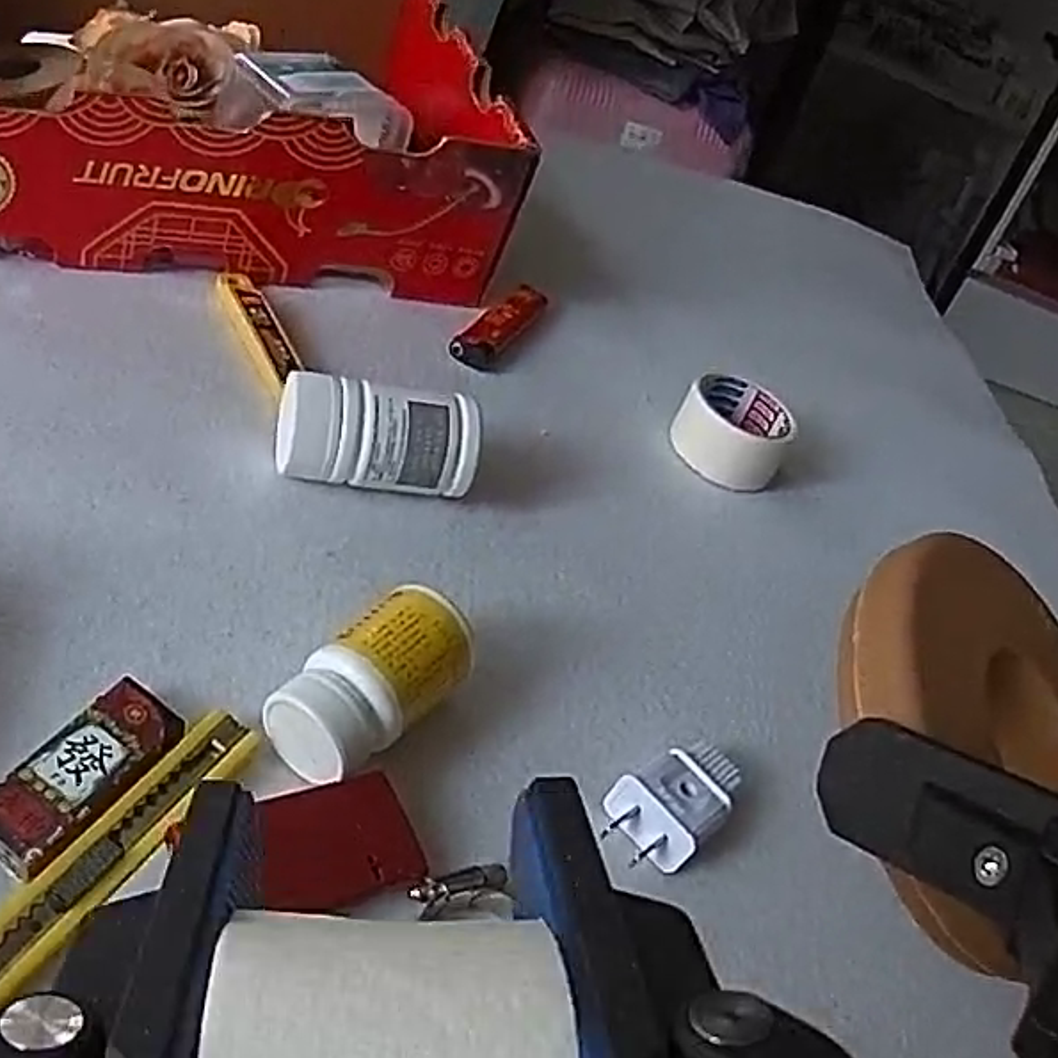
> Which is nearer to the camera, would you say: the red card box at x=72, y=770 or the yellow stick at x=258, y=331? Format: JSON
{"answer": "red card box"}
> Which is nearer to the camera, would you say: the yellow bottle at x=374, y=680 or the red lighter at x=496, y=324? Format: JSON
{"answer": "yellow bottle"}
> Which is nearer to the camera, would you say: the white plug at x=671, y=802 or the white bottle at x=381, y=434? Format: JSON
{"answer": "white plug"}
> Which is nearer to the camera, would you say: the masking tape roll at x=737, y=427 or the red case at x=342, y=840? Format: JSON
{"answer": "red case"}
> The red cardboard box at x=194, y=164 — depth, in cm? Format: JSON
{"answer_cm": 43.7}
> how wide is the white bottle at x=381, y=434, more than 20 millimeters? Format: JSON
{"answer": true}
